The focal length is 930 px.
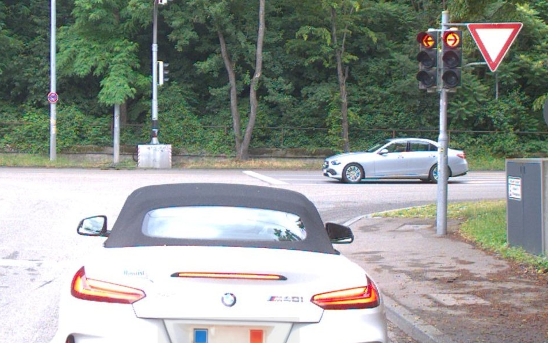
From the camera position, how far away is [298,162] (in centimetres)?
4047

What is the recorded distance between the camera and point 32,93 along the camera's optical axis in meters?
42.1

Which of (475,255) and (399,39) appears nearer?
(475,255)

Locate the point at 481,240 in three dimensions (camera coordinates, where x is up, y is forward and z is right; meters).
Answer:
(-0.98, 14.31, 3.11)

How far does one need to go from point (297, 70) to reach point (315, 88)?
176 cm

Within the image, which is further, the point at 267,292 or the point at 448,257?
the point at 448,257

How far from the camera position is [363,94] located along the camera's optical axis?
4204cm

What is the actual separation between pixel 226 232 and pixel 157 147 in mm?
34091

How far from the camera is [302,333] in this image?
4.66 m

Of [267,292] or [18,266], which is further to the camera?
[18,266]

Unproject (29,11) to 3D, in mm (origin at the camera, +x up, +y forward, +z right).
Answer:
(7258, 43281, -11606)

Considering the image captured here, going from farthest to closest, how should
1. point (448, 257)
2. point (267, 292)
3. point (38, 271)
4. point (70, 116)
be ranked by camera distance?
point (70, 116), point (448, 257), point (38, 271), point (267, 292)

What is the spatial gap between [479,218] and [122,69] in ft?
84.0

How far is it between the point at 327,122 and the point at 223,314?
123 feet

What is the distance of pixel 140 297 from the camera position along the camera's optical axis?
4.66m

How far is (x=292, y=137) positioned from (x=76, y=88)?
10152 millimetres

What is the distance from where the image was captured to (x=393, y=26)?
43808mm

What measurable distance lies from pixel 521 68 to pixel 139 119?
62.1ft

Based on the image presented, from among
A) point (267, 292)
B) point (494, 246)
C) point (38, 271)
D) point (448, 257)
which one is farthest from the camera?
point (494, 246)

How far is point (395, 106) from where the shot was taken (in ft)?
137

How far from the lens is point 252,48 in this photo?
40.0 metres

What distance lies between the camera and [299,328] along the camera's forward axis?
4704 mm

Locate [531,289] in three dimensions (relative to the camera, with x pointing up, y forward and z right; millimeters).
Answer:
(-1199, 10177, 2735)
